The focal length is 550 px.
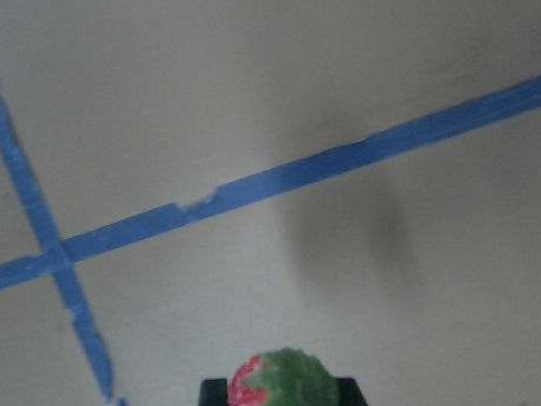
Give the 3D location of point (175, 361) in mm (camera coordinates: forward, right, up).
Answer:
(215, -38, -63)

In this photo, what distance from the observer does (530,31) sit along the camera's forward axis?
7.39 inches

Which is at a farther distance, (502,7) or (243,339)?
(243,339)

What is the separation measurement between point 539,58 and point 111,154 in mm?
152

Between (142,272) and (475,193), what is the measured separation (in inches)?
4.95

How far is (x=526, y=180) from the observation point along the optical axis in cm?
19.5

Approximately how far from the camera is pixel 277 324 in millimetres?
210

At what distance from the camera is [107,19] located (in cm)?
19.7

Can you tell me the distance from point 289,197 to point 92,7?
99 millimetres

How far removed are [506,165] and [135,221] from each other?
5.30 inches

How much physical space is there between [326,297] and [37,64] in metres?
0.139

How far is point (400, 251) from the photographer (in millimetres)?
202

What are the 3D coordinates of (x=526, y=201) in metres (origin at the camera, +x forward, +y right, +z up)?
(0.196, 0.089, 0.000)

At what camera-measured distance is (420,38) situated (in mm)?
191

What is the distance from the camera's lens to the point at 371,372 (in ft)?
0.690

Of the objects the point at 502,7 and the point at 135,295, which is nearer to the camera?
the point at 502,7

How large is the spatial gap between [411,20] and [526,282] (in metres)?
0.100

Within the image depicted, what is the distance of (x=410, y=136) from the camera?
0.642ft

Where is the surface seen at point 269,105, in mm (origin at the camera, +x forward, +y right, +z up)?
(197, -1, 35)

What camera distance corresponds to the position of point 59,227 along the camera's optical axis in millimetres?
210
